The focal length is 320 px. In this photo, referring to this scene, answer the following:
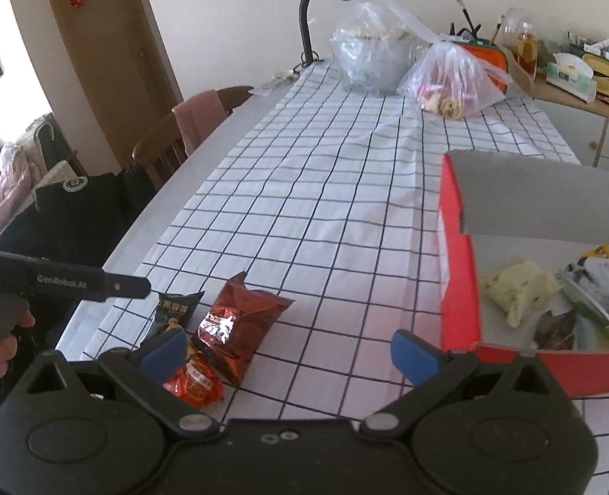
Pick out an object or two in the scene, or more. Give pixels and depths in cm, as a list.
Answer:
- foil bag (239, 321): 25.6 cm
- red box (460, 291): 20.9 cm
- orange packet (193, 383): 23.0 cm
- black pouch (171, 310): 30.4 cm
- pale yellow pack (517, 289): 24.2 cm
- checked cloth (318, 206): 42.4 cm

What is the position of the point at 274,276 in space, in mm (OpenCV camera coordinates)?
(-34, 32, 351)

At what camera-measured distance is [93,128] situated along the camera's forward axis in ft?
5.571

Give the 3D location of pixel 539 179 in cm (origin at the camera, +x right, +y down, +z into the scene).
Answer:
(25.5, -7.6, 26.7)

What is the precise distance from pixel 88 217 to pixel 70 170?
1240 millimetres

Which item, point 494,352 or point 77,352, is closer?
point 494,352

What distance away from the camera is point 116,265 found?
41.8 centimetres

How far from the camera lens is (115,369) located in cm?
6.9

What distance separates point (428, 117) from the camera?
571mm

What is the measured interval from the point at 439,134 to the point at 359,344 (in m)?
0.436

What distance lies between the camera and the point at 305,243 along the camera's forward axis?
0.381m

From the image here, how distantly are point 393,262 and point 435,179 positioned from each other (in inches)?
6.73

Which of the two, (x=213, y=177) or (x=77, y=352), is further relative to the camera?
(x=213, y=177)

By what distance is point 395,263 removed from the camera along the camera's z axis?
336 millimetres

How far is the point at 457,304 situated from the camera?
0.213 meters

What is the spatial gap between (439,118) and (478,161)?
0.348m

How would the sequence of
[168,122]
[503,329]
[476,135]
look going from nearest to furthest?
1. [503,329]
2. [476,135]
3. [168,122]

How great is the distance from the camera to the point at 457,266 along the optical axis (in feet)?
0.736
